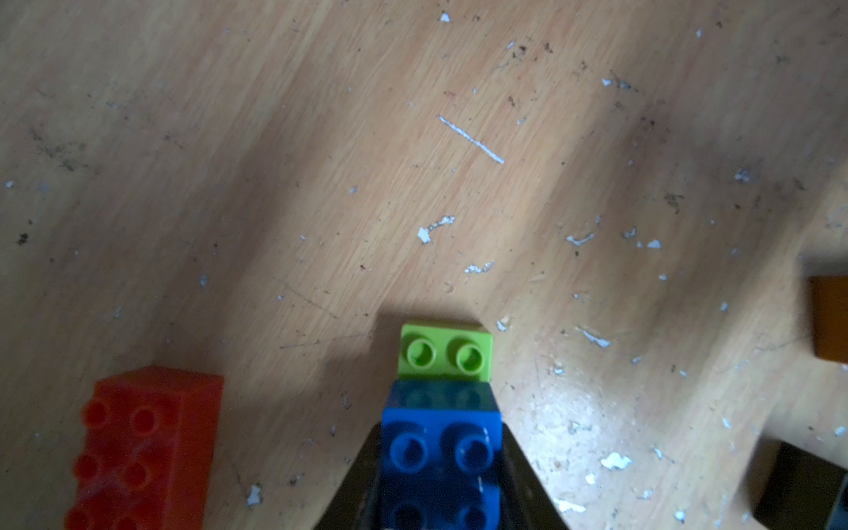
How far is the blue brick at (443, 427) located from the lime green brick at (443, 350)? 24 millimeters
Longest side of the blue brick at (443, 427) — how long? 30 millimeters
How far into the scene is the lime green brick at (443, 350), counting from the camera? 96 millimeters
